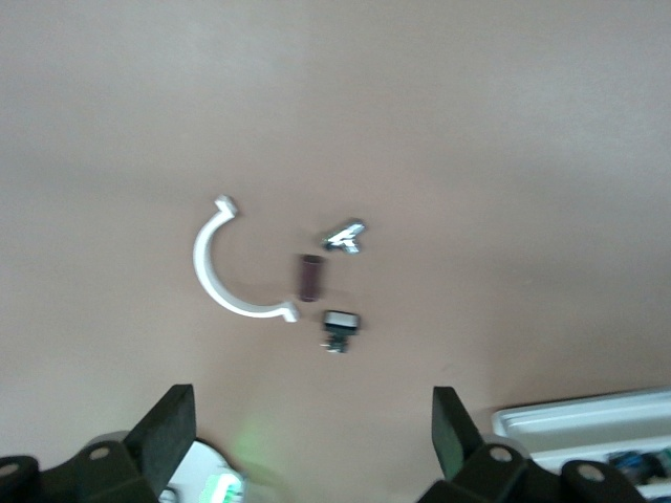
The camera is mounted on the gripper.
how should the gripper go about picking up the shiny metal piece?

close the fingers gently around its sides and keep a steady grip, since it's small and its smooth surface could slip.

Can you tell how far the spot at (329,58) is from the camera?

Approx. 18.8 inches

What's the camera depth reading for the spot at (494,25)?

Approx. 17.9 inches

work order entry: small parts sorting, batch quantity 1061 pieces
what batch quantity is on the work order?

the batch quantity is 1061 pieces.

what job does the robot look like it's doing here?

it looks like it's getting ready to pick up small parts from the surface, maybe to sort them into the white tray, though the photo doesn't say for sure.

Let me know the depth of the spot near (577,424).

Approx. 24.1 inches

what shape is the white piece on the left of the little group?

it's a curved arc, a bit like a letter c.

